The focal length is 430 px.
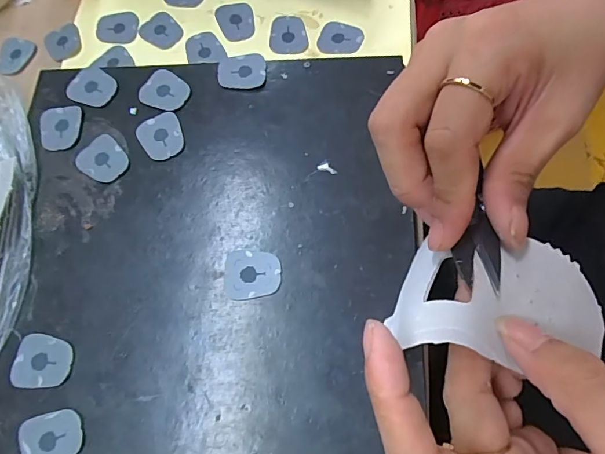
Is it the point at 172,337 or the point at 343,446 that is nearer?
the point at 343,446

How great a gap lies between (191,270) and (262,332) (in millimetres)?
66

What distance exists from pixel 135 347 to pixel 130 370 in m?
0.015

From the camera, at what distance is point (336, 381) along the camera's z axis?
0.270 metres

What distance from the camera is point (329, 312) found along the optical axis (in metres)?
0.284

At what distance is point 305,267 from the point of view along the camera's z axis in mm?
294

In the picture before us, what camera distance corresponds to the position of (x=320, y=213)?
306 millimetres

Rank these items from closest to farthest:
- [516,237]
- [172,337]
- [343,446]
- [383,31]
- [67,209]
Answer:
[516,237] < [343,446] < [172,337] < [67,209] < [383,31]

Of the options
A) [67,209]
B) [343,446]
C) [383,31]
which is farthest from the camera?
[383,31]

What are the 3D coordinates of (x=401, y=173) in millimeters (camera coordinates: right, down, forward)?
(38, -21, 165)

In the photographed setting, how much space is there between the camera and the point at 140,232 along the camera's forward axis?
31.1cm

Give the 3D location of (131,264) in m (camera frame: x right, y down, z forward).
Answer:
(-0.121, 0.027, 0.304)

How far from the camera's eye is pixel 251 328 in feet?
0.931

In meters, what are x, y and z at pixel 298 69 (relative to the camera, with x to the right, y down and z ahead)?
(-0.004, -0.128, 0.346)

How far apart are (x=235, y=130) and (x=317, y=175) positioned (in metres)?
0.073

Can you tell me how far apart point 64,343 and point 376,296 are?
21.2cm

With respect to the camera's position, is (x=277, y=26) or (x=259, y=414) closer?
(x=259, y=414)

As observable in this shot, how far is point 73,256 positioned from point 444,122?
272 mm

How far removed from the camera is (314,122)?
1.073 feet

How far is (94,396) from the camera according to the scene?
0.276 metres

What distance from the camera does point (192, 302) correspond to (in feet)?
0.958

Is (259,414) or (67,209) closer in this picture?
(259,414)

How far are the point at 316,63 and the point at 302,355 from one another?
0.226 metres
